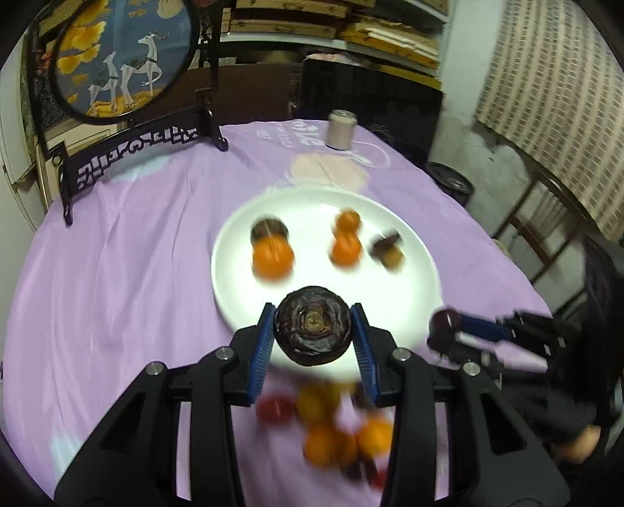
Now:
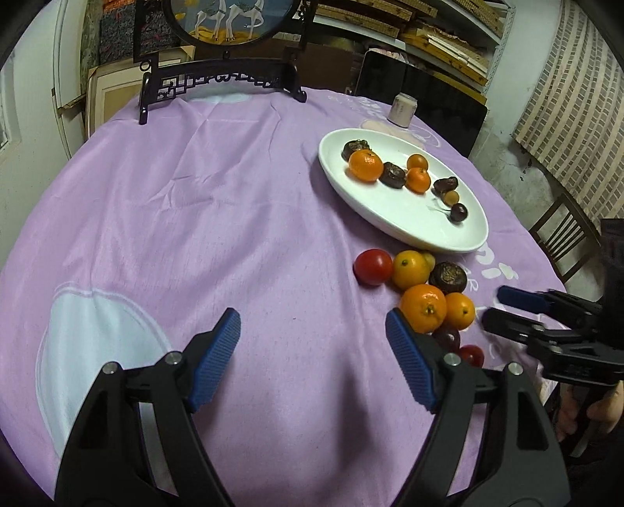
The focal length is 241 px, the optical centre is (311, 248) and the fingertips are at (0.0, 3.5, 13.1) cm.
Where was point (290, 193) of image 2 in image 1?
[192, 318]
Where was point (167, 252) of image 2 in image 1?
[105, 402]
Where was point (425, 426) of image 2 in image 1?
out of view
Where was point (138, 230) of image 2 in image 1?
[80, 377]
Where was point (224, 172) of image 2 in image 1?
[130, 302]
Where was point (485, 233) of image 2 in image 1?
[436, 296]
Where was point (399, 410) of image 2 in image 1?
out of view
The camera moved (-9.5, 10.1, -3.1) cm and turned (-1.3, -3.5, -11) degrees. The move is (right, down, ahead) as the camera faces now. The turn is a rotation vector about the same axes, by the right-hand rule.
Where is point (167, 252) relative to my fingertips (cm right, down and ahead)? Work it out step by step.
Same point in image 1: (105, 402)
Lens distortion: too large to triangulate
Estimated depth ~ 17.1 cm
Right of the camera ~ -11.8 cm
Down from the camera ~ 0.3 cm
From the fingertips = (right, down, depth) - fingertips = (-11.8, 0.3, 17.1) - (0.0, 3.5, 13.1) = (-11.8, -3.2, 4.0) cm
Between the fingers? no
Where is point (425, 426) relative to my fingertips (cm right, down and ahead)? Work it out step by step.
Same point in image 1: out of view, so can't triangulate
Estimated depth ~ 12.3 cm
Right of the camera ~ 8.2 cm
Down from the camera ~ 12.9 cm
From the fingertips = (right, down, depth) - fingertips = (8.2, 12.9, 12.3) - (0.0, 3.5, 13.1) = (8.2, 9.4, -0.8) cm
Between the fingers? no
